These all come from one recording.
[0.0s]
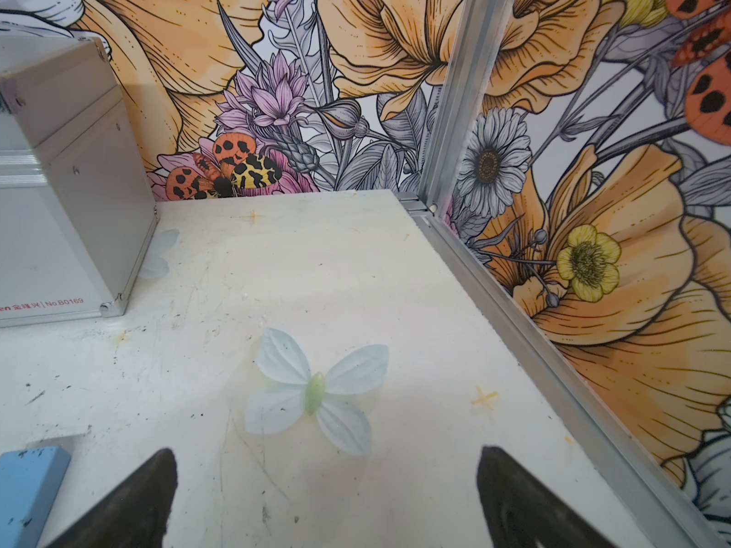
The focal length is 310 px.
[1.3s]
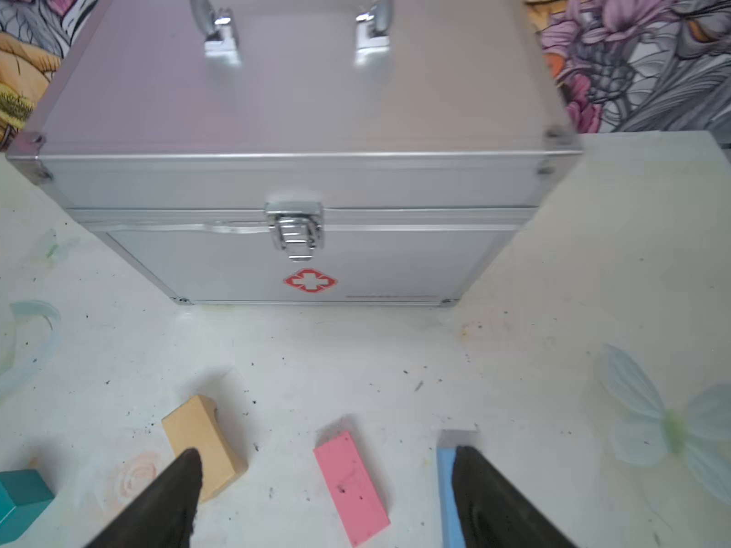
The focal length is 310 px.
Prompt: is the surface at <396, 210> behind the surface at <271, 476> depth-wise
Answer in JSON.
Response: {"estimate": false}

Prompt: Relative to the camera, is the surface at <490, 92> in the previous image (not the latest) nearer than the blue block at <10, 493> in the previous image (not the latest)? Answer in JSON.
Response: {"estimate": false}

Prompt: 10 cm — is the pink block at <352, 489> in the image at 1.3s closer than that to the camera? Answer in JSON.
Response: {"estimate": false}

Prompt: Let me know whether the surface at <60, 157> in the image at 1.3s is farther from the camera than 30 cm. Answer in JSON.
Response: {"estimate": false}

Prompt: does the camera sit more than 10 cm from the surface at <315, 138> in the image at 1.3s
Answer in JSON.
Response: {"estimate": true}

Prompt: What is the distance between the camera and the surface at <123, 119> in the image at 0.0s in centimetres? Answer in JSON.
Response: {"estimate_cm": 27.2}

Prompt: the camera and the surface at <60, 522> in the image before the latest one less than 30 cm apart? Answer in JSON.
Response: {"estimate": true}

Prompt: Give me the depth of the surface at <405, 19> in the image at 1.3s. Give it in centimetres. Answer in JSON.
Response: {"estimate_cm": 17.7}

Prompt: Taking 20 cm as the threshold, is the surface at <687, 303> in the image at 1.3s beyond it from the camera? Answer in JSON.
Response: {"estimate": true}

